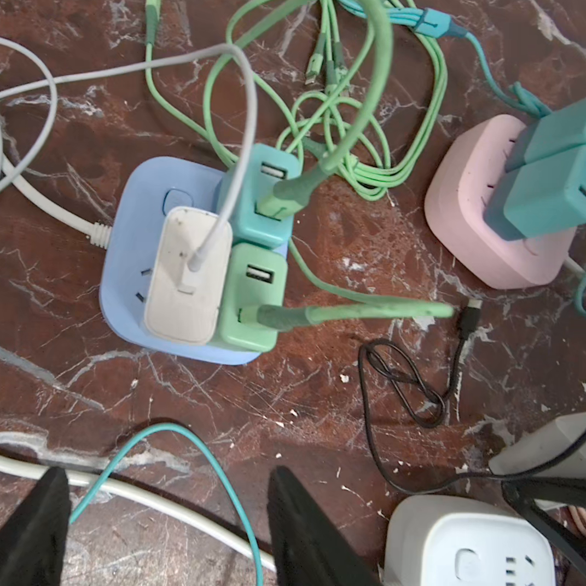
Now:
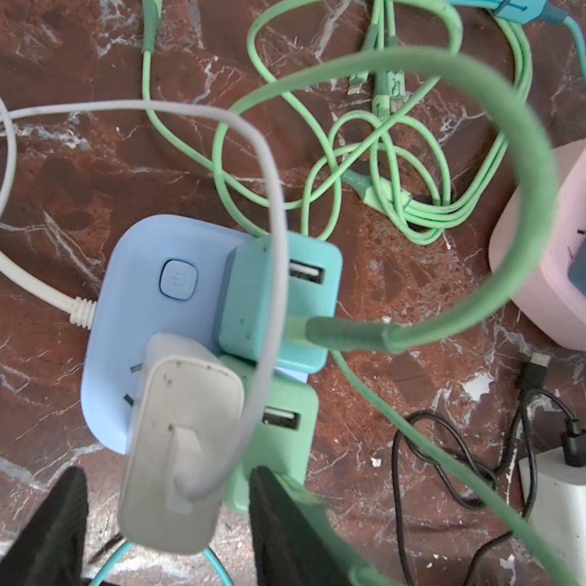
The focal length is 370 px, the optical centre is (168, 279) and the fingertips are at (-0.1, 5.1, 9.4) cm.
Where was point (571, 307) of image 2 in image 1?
[490, 245]
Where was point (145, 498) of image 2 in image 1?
[164, 300]
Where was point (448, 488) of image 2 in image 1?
[406, 406]
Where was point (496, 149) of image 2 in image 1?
[424, 127]
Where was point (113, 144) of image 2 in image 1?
[122, 113]
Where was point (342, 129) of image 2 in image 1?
[301, 107]
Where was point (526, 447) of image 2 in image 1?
[468, 371]
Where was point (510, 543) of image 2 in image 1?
[462, 453]
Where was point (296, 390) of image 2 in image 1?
[269, 254]
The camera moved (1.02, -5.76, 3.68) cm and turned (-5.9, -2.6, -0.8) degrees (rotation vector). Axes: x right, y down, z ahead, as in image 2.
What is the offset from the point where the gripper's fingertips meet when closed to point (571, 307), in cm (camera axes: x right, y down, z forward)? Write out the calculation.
Same point in image 1: (490, 245)
Lens distortion: small
Without the rotation = (490, 245) rotated by (5.9, 2.6, 0.8) degrees = (527, 209)
Parallax in y = 209 − 307 = -98 px
Pixels from centre = 209 − 279 = -70 px
Depth = (focal length × move down − pixels from centre × move ahead) / parallax = (370 × (-5.76) − (-70) × 3.68) / (-98) = (-2131.2 − (-257.6)) / (-98) = -1873.6 / (-98) = 19.1 cm
Right of the camera = (x − centre x) × depth / focal length = (571 − 168) × 19.1 / 370 = 20.8 cm
Down from the camera = (y − centre y) × depth / focal length = (307 − 279) × 19.1 / 370 = 1.4 cm
From the fingertips = (right, down, depth) − fingertips = (20.8, 1.4, 19.1) − (-0.1, 5.1, 9.4) = (20.9, -3.7, 9.7) cm
Between the fingers? no
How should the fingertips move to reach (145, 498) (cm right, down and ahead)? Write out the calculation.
Same point in image 1: (164, 300)
Lens distortion: small
Without the rotation = (164, 300) rotated by (5.9, 2.6, 0.8) degrees = (181, 262)
Parallax in y = 262 − 498 = -236 px
Pixels from centre = 262 − 279 = -17 px
Depth = (focal length × move down − pixels from centre × move ahead) / parallax = (370 × (-5.76) − (-17) × 3.68) / (-236) = (-2131.2 − (-62.56)) / (-236) = -2068.64 / (-236) = 8.8 cm
Right of the camera ≈ -0.5 cm
Down from the camera ≈ 4.9 cm
From the fingertips = (right, down, depth) − fingertips = (-0.5, 4.9, 8.8) − (-0.1, 5.1, 9.4) = (-0.4, -0.2, -0.6) cm
Between the fingers? yes
